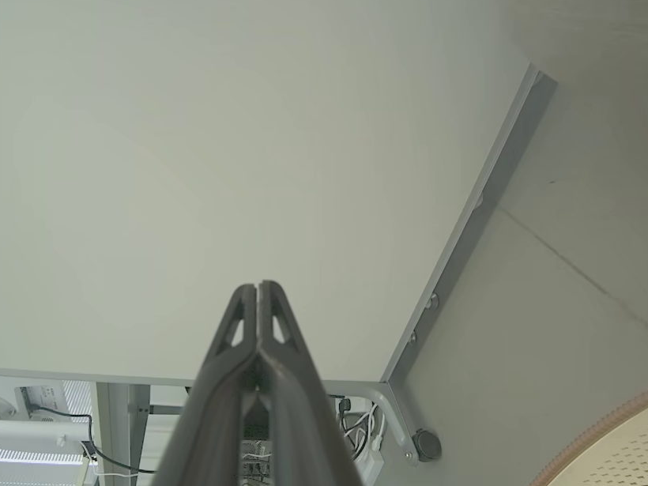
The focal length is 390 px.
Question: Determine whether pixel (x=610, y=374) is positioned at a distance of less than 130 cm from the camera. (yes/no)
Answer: yes

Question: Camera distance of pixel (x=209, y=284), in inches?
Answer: 28.5 in

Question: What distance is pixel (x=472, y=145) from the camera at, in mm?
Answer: 713 mm

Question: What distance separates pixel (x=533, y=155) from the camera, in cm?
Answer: 74.5 cm

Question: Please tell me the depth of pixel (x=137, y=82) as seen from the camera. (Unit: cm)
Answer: 52.9 cm

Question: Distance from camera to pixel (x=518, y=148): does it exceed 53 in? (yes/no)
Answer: no

